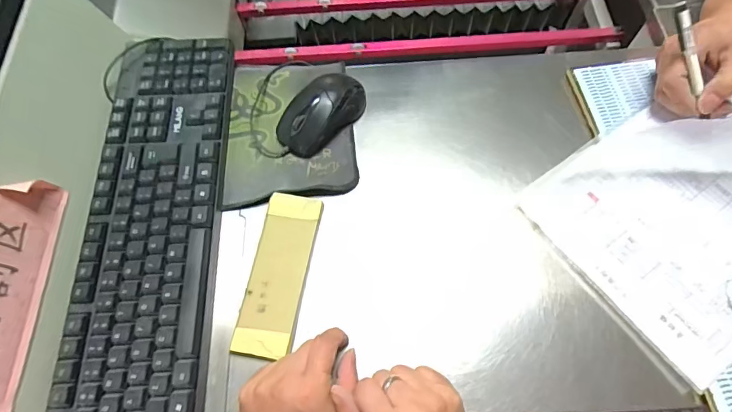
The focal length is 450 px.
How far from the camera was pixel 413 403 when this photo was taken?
33.3cm

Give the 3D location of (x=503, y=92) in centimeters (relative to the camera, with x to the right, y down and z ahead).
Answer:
(15.6, -12.9, 50.8)

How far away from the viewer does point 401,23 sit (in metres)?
0.938

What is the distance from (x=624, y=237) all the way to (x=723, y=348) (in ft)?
0.380

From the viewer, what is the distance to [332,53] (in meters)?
0.660

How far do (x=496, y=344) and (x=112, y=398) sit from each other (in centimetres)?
32.7

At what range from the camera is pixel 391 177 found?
18.48 inches

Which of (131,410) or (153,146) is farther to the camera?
(153,146)

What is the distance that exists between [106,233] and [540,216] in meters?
0.417

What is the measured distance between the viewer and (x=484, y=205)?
45.6 centimetres

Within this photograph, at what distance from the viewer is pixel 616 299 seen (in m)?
0.399

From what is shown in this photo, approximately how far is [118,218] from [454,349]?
1.110 feet

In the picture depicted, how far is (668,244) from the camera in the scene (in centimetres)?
41.2

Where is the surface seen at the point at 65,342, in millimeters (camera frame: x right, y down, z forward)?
(-255, 116, 378)

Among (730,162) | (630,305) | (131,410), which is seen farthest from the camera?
(730,162)

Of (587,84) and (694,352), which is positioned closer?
(694,352)

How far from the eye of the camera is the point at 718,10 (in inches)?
18.33

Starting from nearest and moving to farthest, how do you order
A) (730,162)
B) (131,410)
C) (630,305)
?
(131,410) < (630,305) < (730,162)

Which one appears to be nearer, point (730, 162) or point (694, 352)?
point (694, 352)

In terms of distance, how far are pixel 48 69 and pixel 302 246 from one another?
0.996 feet

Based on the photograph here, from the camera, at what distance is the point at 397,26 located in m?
0.942

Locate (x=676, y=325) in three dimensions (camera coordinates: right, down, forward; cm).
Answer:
(26.9, 10.4, 38.6)

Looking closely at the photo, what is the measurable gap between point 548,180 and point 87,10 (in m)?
0.530
